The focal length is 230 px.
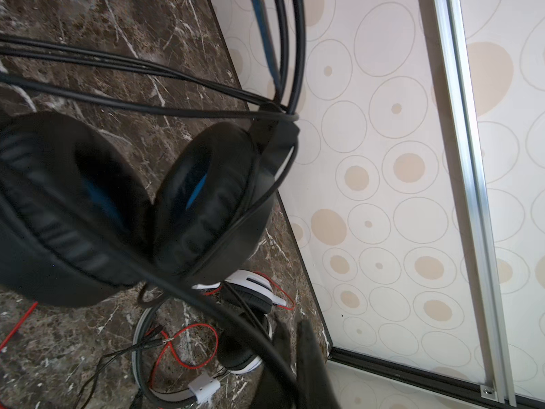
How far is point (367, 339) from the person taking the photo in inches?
26.59

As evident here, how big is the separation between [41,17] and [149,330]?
1.346 ft

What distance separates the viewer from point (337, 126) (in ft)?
1.629

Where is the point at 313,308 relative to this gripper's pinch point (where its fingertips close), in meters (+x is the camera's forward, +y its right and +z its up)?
(0.579, 0.116, -0.239)

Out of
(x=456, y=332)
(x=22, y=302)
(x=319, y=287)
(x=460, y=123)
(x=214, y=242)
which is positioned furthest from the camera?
(x=319, y=287)

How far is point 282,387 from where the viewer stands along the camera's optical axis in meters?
0.062

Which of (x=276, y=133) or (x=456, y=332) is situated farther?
(x=456, y=332)

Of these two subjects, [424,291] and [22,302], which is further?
[424,291]

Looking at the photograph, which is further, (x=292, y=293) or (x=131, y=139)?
(x=292, y=293)

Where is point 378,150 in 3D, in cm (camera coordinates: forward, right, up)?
(46.4, 22.6, 10.6)

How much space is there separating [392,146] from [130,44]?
49.1cm

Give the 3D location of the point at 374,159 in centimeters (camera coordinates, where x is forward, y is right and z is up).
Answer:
(47.5, 22.1, 9.2)

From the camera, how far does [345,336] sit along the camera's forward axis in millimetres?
727

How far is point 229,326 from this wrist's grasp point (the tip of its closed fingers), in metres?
0.030

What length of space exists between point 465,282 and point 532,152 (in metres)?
0.268

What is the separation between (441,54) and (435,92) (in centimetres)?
5.4

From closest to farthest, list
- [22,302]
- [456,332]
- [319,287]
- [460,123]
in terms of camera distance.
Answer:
[22,302] → [460,123] → [456,332] → [319,287]

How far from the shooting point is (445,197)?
420 millimetres

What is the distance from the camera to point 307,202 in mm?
621

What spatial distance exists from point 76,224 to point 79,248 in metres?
0.011

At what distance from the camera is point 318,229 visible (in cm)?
63.2

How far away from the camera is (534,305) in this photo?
0.395 meters

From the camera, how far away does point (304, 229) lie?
66.2 cm

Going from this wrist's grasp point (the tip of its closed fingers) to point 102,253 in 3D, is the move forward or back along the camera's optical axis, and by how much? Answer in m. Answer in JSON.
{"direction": "forward", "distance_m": 0.021}

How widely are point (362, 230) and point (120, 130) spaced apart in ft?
1.696

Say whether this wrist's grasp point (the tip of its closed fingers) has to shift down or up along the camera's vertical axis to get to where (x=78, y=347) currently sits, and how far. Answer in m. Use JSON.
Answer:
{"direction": "down", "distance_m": 0.113}

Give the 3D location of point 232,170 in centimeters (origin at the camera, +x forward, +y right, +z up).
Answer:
(13.8, -2.3, 1.9)
